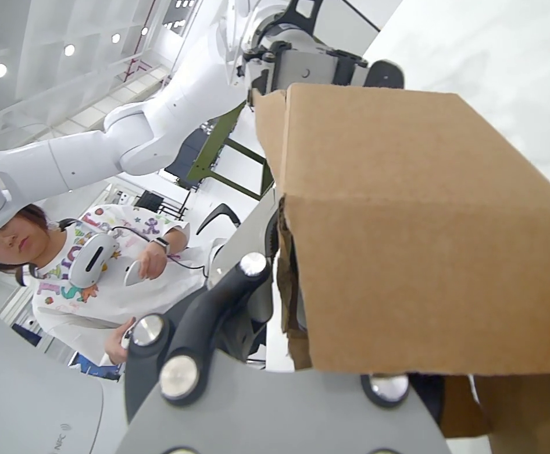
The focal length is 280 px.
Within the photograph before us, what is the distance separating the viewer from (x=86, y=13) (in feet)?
14.003

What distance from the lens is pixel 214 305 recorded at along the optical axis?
0.255 ft

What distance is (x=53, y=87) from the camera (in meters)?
4.638

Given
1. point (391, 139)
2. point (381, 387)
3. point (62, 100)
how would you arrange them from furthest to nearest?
1. point (62, 100)
2. point (391, 139)
3. point (381, 387)

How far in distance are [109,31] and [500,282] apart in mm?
6988

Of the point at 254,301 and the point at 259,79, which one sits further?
the point at 259,79

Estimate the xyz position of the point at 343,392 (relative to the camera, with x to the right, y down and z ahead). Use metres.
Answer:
(0.014, 0.033, 0.059)

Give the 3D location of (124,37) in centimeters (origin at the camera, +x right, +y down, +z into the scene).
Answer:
(-323.0, -397.0, 541.8)

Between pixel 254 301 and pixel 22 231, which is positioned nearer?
pixel 254 301

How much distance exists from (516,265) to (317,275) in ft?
0.159

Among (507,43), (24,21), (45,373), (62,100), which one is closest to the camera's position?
(507,43)

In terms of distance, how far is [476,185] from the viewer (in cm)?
6.9

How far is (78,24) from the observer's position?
14.071 feet

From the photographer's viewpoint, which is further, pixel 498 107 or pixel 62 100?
pixel 62 100

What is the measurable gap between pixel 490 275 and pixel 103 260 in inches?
36.74

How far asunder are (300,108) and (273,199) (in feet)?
0.124

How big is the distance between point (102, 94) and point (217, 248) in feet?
21.391

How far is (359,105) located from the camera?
0.104 metres

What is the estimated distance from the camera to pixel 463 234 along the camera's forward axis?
6.3cm

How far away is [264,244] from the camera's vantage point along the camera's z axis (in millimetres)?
97

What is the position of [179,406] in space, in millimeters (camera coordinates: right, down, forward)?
(-18, 34, 58)

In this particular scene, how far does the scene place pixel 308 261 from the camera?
0.065 metres

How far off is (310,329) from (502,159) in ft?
0.263
